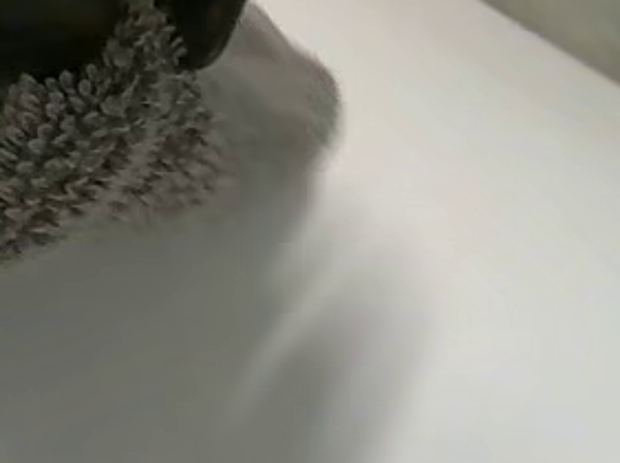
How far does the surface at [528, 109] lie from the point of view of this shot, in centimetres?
52.6 cm
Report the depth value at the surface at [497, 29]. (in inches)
24.3 in
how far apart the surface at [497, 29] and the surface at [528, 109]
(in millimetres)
115 mm
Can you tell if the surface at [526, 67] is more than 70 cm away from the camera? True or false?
false
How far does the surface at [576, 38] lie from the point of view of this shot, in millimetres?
660 mm
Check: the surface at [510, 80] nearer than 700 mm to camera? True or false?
true
